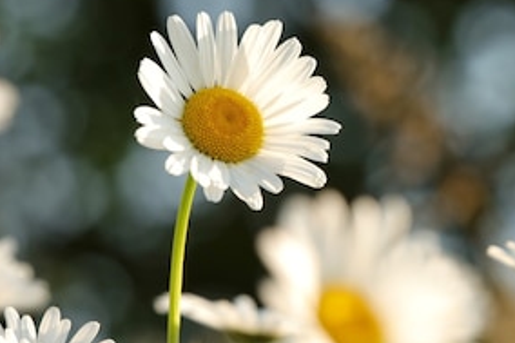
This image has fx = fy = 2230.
Any idea how wide the yellow pollen disc located at (x=223, y=124) is?
1.7 cm
what is distance of the white daisy flower located at (x=372, y=300) to the camera
(A) 34.5 cm (B) 74.4 cm (C) 50.7 cm
C
